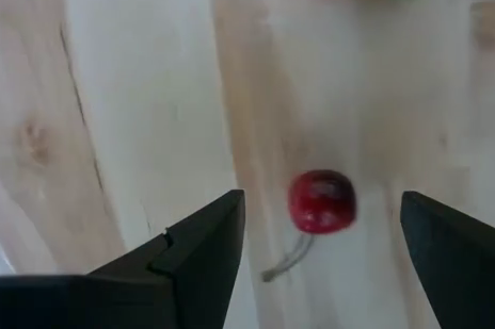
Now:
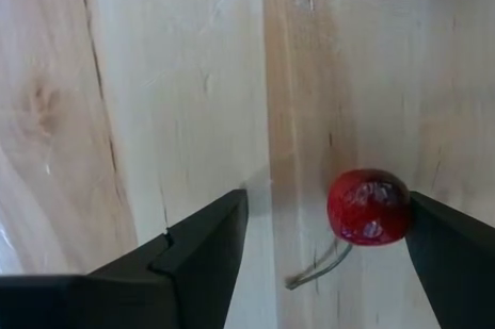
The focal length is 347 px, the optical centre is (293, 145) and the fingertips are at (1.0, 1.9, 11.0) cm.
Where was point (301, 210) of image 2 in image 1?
[266, 211]
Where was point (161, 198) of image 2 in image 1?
[145, 214]
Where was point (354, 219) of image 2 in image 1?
[311, 213]
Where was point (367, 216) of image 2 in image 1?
[322, 210]
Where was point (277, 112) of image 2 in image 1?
[239, 130]
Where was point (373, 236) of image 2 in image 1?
[329, 226]
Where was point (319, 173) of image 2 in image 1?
[278, 177]
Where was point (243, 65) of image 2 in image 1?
[205, 93]
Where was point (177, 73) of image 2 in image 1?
[149, 104]
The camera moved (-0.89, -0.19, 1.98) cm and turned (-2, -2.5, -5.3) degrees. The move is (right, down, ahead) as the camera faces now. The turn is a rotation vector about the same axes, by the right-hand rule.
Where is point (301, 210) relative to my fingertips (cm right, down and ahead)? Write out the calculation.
Same point in image 1: (266, 211)
Lens distortion: small
Corrected for the turn = (266, 211) rotated by (2, 2.5, 5.3) degrees = (276, 196)
Parallax in x = 276 − 301 = -25 px
Pixels from centre = 276 − 293 = -17 px
Depth = (focal length × move right − pixels from centre × move ahead) / parallax = (347 × (-0.89) − (-17) × 1.98) / (-25) = (-308.83 − (-33.66)) / (-25) = -275.17 / (-25) = 11.0 cm
Right of the camera = (x − centre x) × depth / focal length = (301 − 293) × 11.0 / 347 = 0.3 cm
Down from the camera = (y − centre y) × depth / focal length = (210 − 145) × 11.0 / 347 = 2.1 cm
Offset = (right, down, depth) − fingertips = (0.3, 2.1, 11.0) − (1.0, 1.9, 11.0) = (-0.7, 0.2, 0.0) cm
If I closed now, would that point be between the fingertips? yes
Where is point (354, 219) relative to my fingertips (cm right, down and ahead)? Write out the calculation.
Same point in image 1: (311, 213)
Lens distortion: small
Corrected for the turn = (311, 213) rotated by (2, 2.5, 5.3) degrees = (320, 203)
Parallax in x = 320 − 354 = -34 px
Pixels from centre = 320 − 293 = 27 px
Depth = (focal length × move right − pixels from centre × move ahead) / parallax = (347 × (-0.89) − 27 × 1.98) / (-34) = (-308.83 − 53.46) / (-34) = -362.29 / (-34) = 10.7 cm
Right of the camera = (x − centre x) × depth / focal length = (354 − 293) × 10.7 / 347 = 1.9 cm
Down from the camera = (y − centre y) × depth / focal length = (219 − 145) × 10.7 / 347 = 2.3 cm
Offset = (right, down, depth) − fingertips = (1.9, 2.3, 10.7) − (1.0, 1.9, 11.0) = (0.9, 0.4, -0.3) cm
If I closed now, would that point be between the fingertips? yes
